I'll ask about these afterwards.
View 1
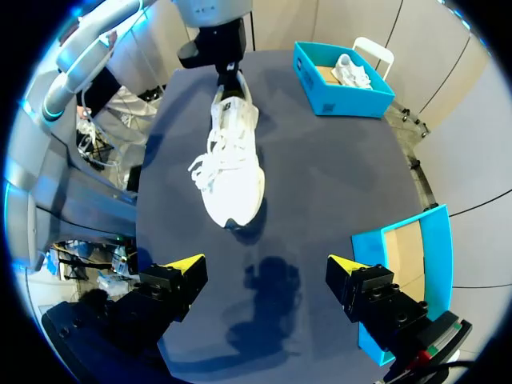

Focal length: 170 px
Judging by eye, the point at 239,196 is 23.1 cm from the camera.
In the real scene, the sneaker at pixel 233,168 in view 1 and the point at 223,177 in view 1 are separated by 2.1 cm, point to point.
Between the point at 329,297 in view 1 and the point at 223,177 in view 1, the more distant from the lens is the point at 329,297 in view 1.
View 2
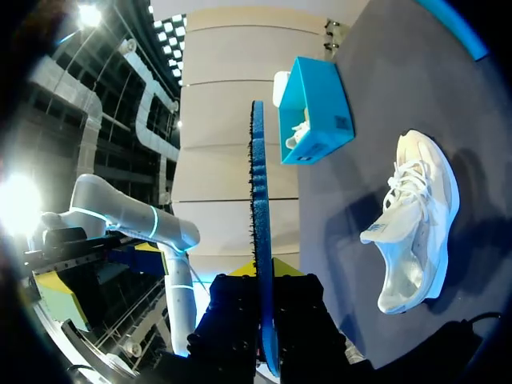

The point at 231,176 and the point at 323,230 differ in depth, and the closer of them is the point at 323,230.
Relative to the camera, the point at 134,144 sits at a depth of 402.1 cm.
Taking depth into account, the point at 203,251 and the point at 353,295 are 188.8 cm apart.
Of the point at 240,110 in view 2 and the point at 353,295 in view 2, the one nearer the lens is the point at 353,295 in view 2.
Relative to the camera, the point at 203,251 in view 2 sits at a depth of 191.3 cm.
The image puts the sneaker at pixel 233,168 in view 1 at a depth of 23.2 cm.
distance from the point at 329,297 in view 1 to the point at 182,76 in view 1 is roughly 111.8 cm
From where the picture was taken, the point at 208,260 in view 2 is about 194.4 cm away.
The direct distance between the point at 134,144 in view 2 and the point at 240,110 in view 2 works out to 465.3 cm.
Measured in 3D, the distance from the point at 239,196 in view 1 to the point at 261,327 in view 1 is 35.7 cm.
